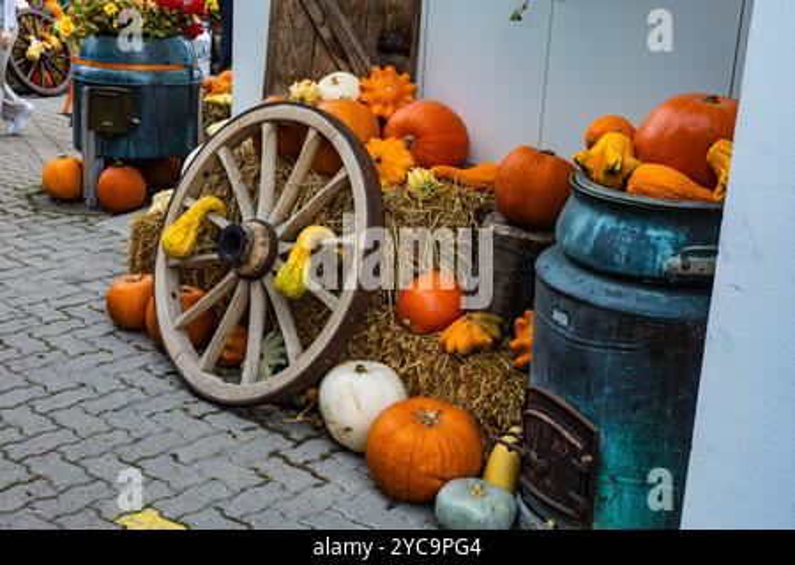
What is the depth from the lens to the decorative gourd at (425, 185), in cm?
459.8
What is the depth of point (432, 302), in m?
4.316
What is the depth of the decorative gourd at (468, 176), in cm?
472.7
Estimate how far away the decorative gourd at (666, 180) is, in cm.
313.5
